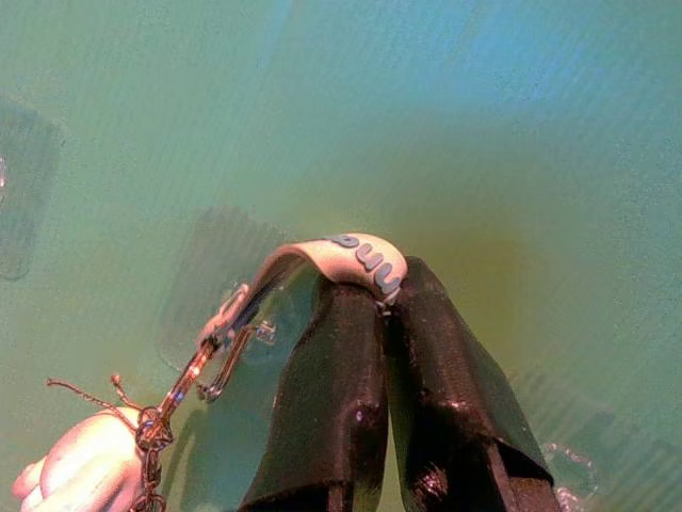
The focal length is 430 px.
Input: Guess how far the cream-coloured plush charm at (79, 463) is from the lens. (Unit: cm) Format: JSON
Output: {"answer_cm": 9.9}
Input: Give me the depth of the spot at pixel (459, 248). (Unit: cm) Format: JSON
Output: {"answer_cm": 10.1}
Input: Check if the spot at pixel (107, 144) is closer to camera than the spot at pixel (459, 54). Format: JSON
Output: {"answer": false}
